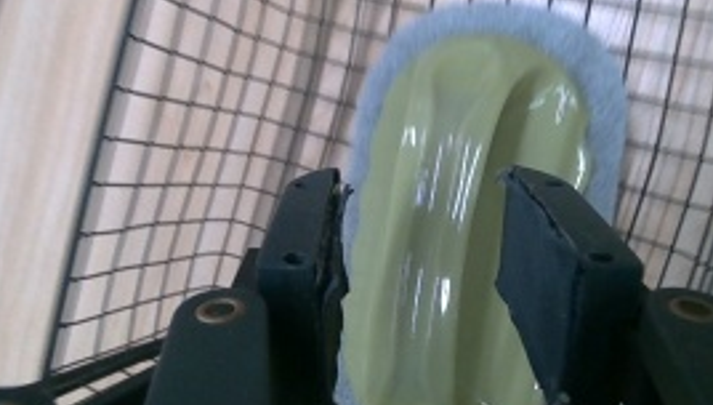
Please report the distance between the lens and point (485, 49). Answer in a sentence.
Looking through the camera, point (485, 49) is about 6.1 inches away.
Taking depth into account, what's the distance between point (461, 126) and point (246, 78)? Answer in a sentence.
The distance from point (461, 126) to point (246, 78) is 4.0 inches.
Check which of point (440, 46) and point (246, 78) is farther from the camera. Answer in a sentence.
Of point (440, 46) and point (246, 78), the one farther from the camera is point (246, 78).
